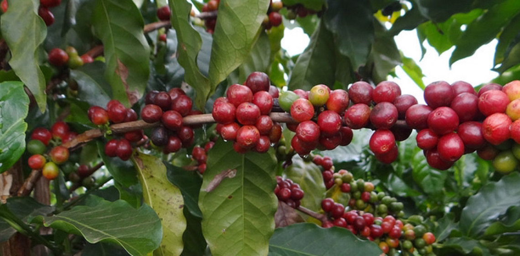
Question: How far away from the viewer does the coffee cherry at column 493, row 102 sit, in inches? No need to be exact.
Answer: 12 in.

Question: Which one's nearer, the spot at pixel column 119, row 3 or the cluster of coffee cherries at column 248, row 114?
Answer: The cluster of coffee cherries at column 248, row 114.

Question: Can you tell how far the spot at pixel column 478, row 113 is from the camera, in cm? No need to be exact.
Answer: 33 cm.

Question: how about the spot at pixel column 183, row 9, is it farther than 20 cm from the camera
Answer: Yes.

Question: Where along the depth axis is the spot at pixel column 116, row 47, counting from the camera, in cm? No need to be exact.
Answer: 45 cm.

